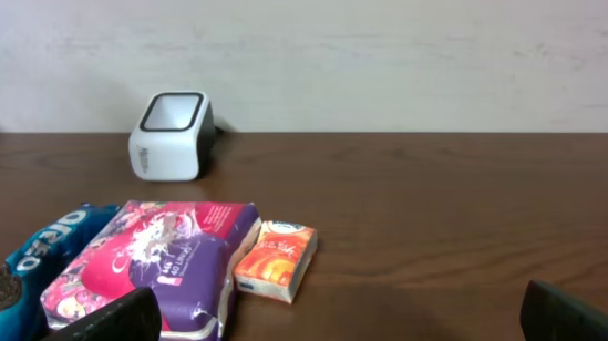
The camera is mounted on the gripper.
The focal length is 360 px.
Would a right-to-left scan of this photo reach the packet near (269, 270) before the blue Oreo pack? Answer: yes
In a horizontally flipped, selfie-style version of this photo, is the blue Oreo pack on the left or right? Answer: right
If grasping right here misses the packet near (269, 270), should the retry be further to the right or left in the camera view? Answer: left
